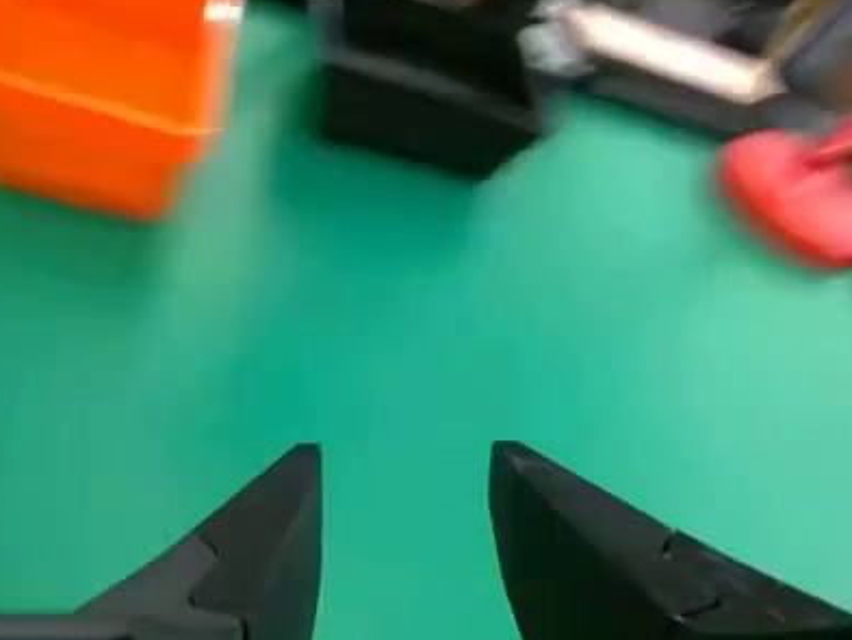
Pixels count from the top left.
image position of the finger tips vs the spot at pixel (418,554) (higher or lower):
Higher.
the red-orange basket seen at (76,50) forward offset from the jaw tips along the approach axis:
34.6 centimetres.
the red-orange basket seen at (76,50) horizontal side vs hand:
Left.
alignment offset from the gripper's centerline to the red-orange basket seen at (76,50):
Left 16.2 centimetres, up 7.6 centimetres.
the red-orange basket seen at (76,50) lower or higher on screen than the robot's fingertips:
Higher.
